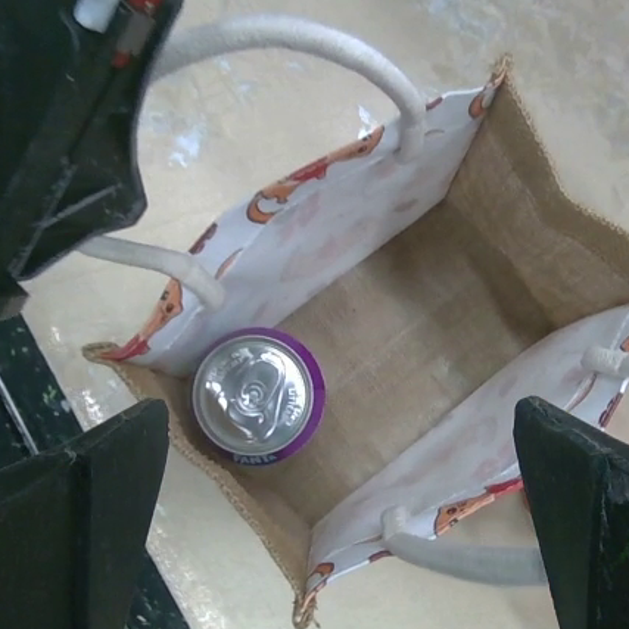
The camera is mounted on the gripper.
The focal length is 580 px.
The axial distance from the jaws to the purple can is 6.3 cm.
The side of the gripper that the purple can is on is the left.
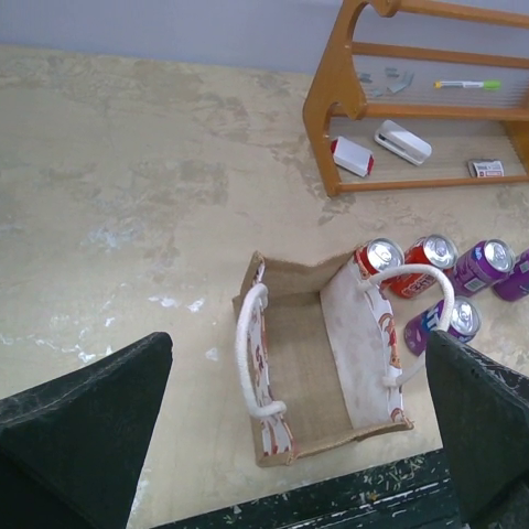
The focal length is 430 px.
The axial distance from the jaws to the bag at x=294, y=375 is 20.0 cm.
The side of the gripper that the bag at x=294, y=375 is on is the left.
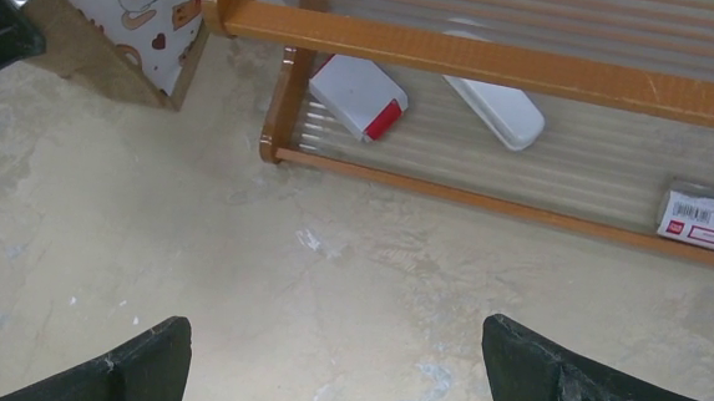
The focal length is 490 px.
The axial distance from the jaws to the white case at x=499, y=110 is 24.5 cm.
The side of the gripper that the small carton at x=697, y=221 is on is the right.
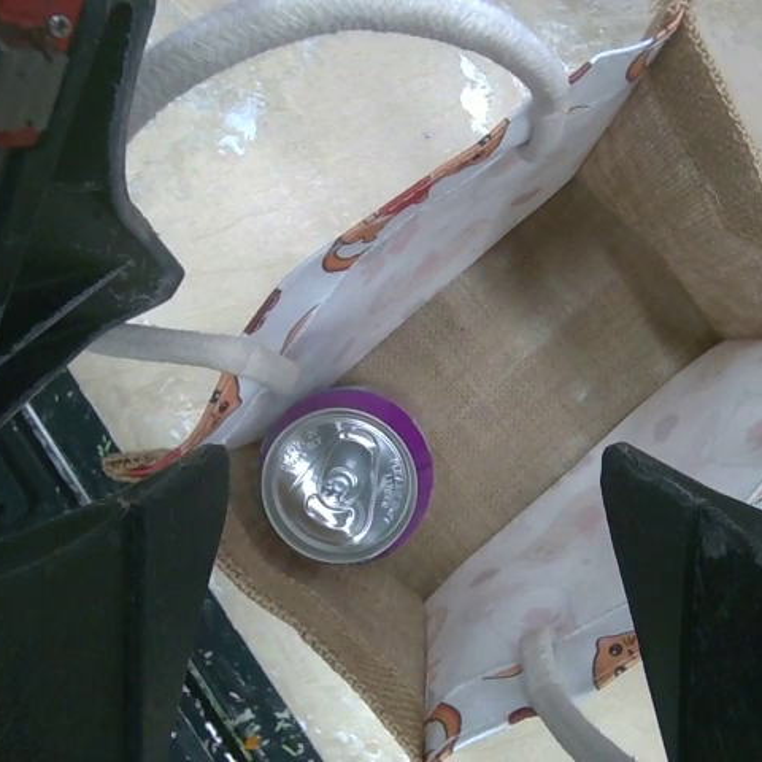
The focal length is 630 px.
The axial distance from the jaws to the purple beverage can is 2.3 cm.
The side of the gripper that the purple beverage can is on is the left.
